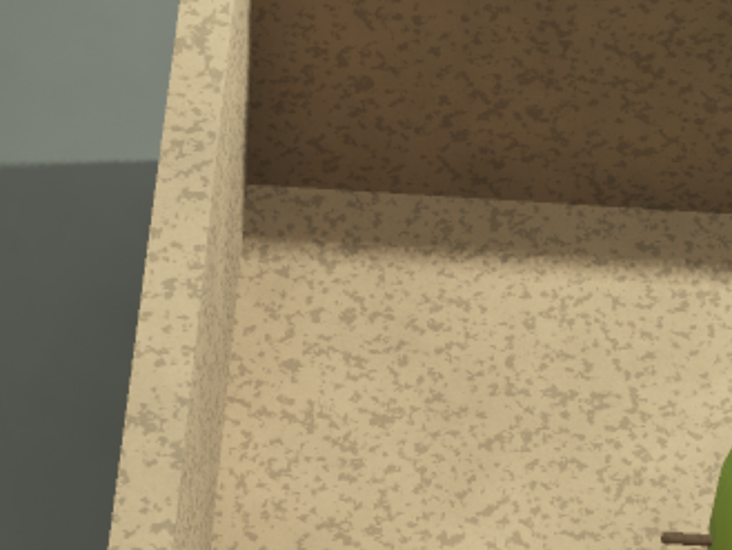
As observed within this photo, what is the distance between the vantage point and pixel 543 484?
0.649 m

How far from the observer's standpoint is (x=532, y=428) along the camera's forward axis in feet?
2.164

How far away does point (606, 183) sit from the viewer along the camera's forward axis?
0.702 metres

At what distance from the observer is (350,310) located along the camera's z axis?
68.1 cm

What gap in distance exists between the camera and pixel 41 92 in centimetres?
73.0

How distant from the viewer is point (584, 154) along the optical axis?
2.279ft

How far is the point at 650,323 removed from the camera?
68.3cm

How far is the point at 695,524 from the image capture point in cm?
64.3
